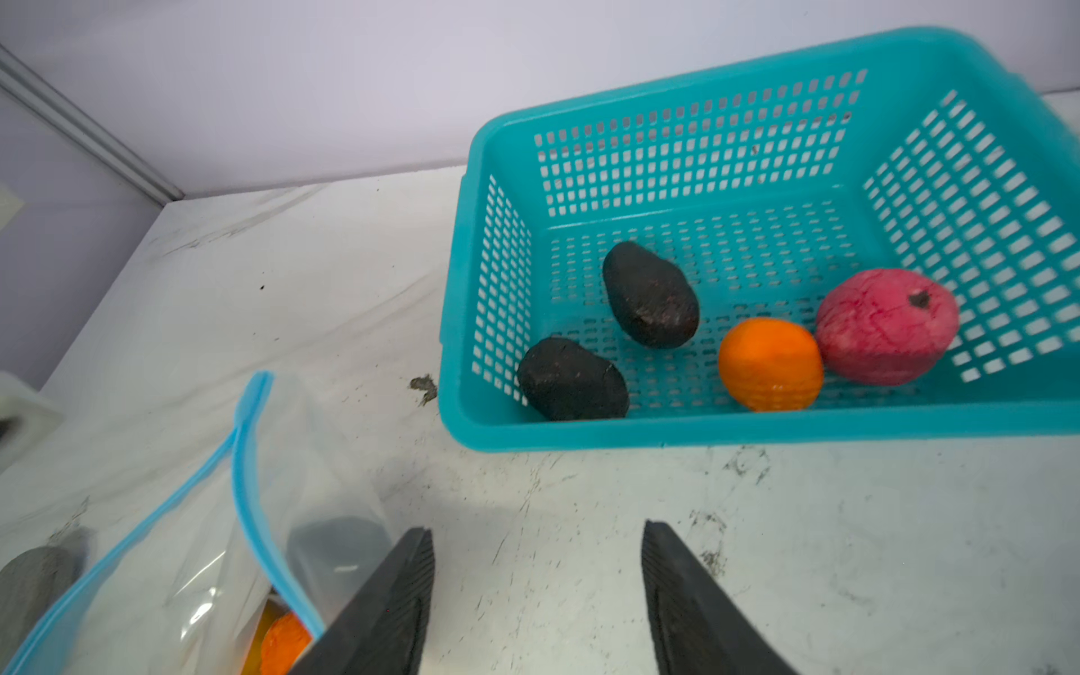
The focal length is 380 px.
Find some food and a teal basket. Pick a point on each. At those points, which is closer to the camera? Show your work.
Food: pixel (890, 315), depth ≈ 22.3 cm
Teal basket: pixel (804, 167), depth ≈ 32.6 cm
Depths: 22.3 < 32.6
Closer: food
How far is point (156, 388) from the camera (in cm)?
42.1
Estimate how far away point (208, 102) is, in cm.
47.8
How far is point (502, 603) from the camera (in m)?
0.256
